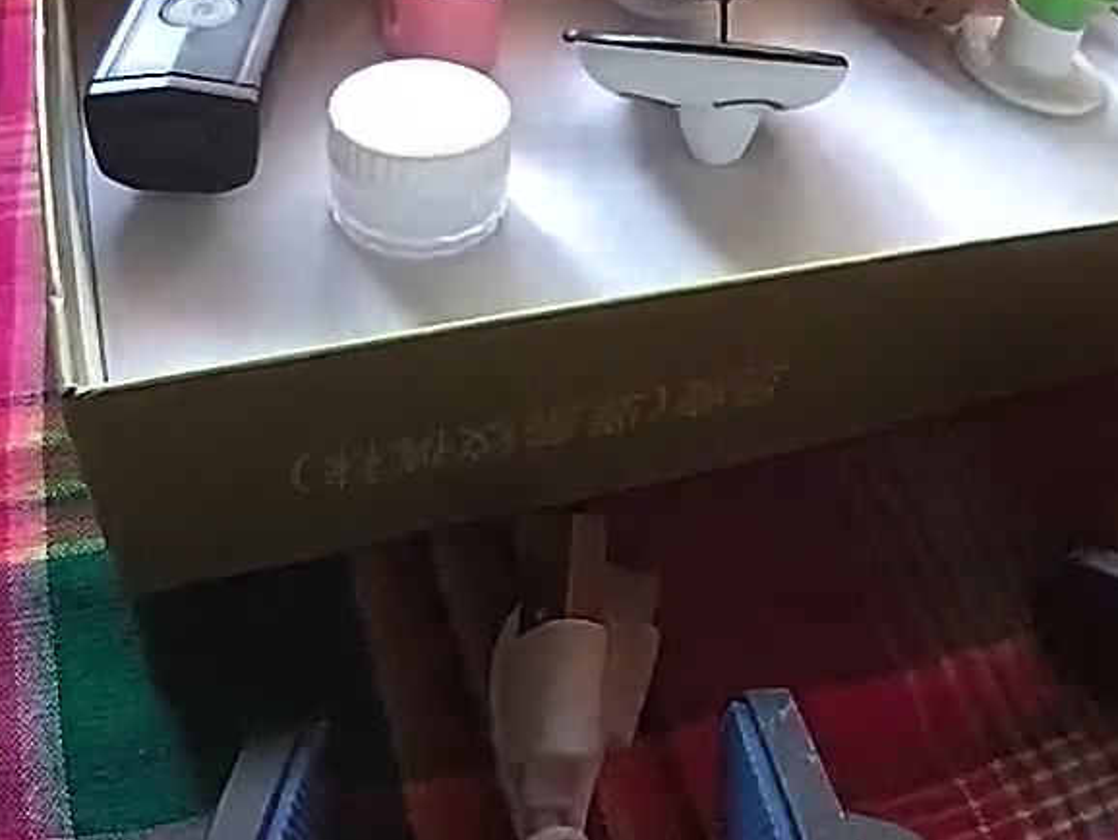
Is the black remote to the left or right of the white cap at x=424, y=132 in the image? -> left
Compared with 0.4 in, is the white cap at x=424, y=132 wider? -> Yes
